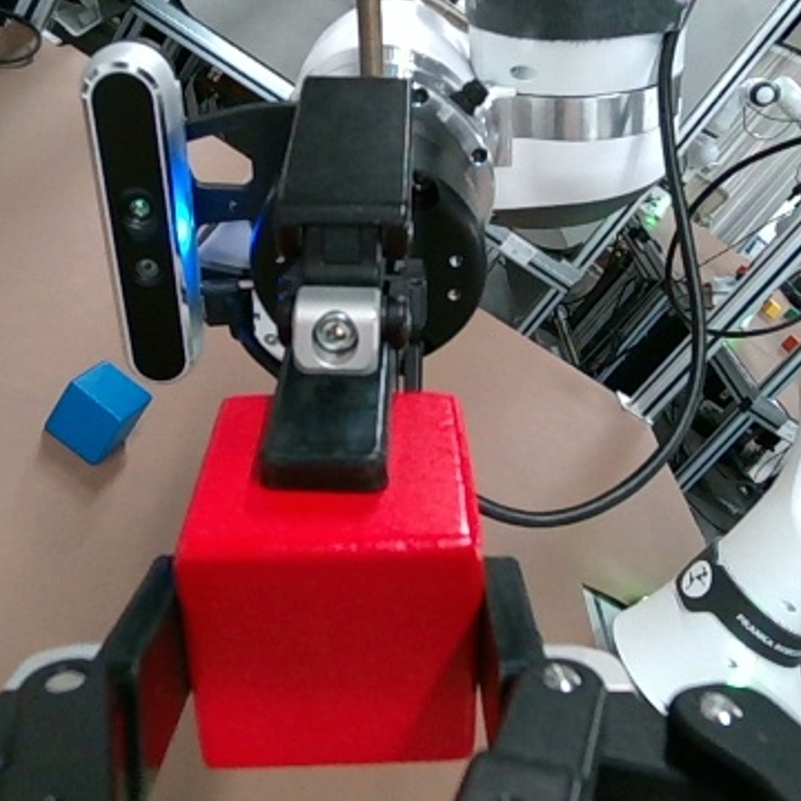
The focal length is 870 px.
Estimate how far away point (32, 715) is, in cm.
10.8
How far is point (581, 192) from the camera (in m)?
0.39
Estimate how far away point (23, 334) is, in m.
0.74
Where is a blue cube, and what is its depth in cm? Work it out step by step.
Location: (101, 406)
Edges: (67, 389), (129, 433)
Span in the image = sqrt((129 - 67)^2 + (433 - 389)^2) = 76 px
Real span ≈ 5.7 cm
Distance = focal length * real span / span in the image = 870 * 5.7 / 76 = 65.2 cm
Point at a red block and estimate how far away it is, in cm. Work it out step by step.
Location: (328, 601)
Edges: (179, 583), (481, 575)
Span in the image = sqrt((481 - 179)^2 + (583 - 575)^2) = 302 px
Real span ≈ 4.7 cm
Distance = focal length * real span / span in the image = 870 * 4.7 / 302 = 13.5 cm
